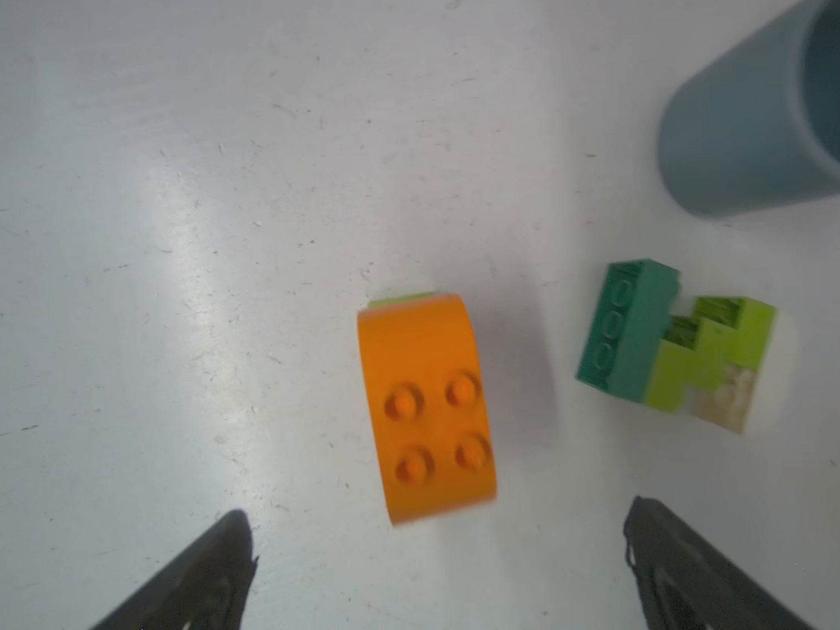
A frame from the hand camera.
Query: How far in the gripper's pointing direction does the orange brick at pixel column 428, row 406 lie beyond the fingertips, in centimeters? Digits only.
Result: 1.9
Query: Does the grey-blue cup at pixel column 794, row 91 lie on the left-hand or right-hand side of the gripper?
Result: right
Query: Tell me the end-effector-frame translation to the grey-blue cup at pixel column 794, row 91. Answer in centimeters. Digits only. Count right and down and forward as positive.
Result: [12.7, -9.3, 8.9]
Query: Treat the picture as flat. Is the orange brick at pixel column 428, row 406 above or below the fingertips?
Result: Above
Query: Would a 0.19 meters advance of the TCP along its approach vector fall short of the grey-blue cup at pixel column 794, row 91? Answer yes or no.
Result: No
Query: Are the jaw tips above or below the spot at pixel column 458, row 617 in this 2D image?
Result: Above
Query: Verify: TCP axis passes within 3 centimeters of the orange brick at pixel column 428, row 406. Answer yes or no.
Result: Yes
